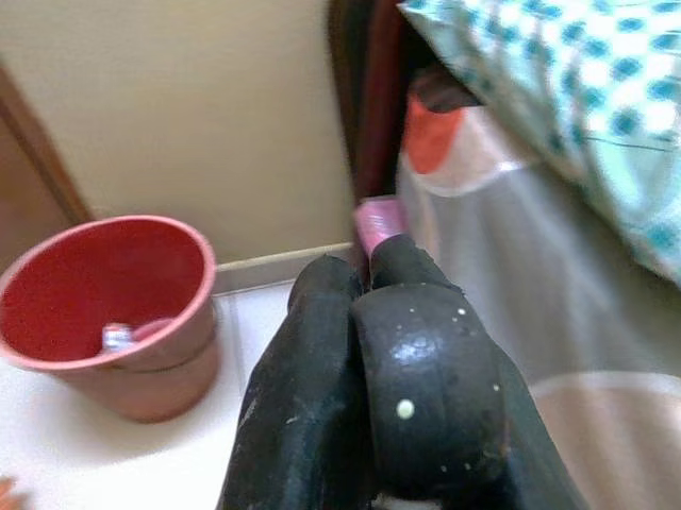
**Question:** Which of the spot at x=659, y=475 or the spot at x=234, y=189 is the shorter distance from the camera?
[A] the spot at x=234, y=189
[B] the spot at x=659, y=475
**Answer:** B

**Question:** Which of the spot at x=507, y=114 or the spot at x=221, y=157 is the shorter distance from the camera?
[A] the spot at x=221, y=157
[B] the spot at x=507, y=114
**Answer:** B

